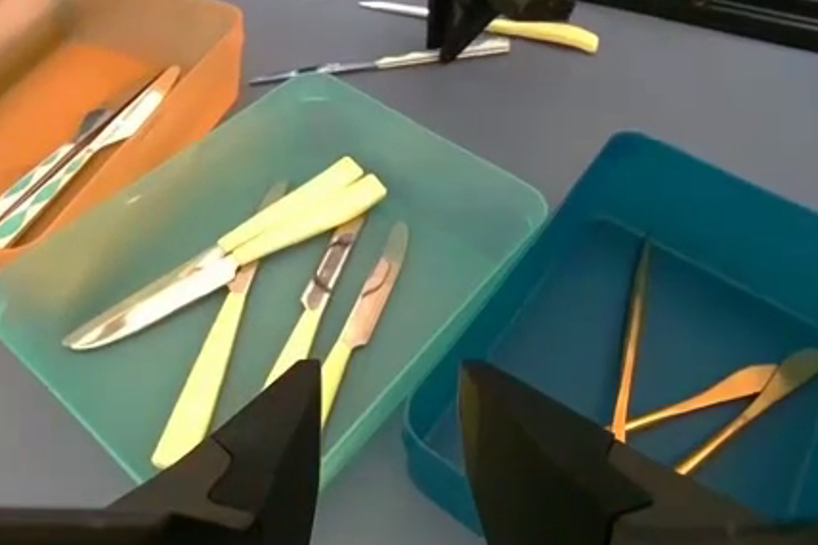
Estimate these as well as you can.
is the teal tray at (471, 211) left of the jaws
No
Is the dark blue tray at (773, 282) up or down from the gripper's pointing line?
Down
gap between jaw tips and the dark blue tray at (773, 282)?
372 millimetres
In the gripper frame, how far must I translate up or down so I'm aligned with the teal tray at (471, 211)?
Down by 41 millimetres
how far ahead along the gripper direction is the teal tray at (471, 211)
291 millimetres
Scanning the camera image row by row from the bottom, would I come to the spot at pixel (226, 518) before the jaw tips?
Yes
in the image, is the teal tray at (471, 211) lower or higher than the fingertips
Higher
